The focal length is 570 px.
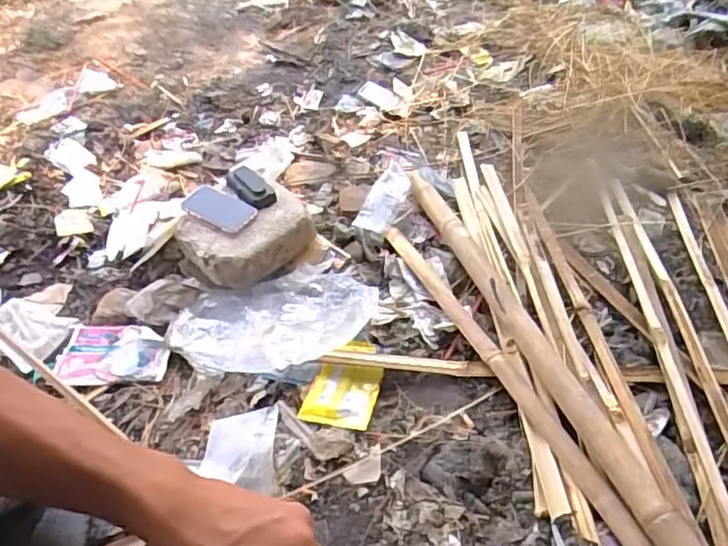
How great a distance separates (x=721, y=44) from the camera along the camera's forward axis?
136.6 cm

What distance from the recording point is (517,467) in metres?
0.763

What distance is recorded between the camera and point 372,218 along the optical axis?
1.073 metres

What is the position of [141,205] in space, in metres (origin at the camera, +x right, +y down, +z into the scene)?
(-0.428, -0.132, 1.126)

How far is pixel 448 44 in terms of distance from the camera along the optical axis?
150.1cm

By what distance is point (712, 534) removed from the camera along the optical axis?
2.201ft

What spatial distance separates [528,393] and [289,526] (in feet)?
1.640

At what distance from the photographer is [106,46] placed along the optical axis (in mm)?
1490

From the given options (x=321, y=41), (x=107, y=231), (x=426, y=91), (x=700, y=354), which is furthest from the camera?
(x=321, y=41)

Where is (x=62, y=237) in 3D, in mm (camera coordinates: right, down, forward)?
(-568, -70, 1118)

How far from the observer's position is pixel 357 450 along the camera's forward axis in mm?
800

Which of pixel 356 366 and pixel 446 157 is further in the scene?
pixel 446 157

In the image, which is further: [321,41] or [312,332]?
[321,41]

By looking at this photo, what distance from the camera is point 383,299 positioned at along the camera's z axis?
0.989m

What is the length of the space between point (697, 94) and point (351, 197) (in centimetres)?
84.1

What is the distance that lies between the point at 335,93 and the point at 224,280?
0.616 metres

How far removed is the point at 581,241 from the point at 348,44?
0.850 m

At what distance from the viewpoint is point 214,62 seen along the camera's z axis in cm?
146.4

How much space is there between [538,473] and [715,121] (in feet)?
3.057

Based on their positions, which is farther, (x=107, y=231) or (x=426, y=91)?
(x=426, y=91)

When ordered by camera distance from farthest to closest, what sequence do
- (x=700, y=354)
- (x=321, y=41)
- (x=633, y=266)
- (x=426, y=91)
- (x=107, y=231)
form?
(x=321, y=41), (x=426, y=91), (x=107, y=231), (x=633, y=266), (x=700, y=354)

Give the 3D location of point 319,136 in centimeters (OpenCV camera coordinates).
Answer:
(-10.0, -30.8, 127.7)

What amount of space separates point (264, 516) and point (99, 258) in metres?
0.856
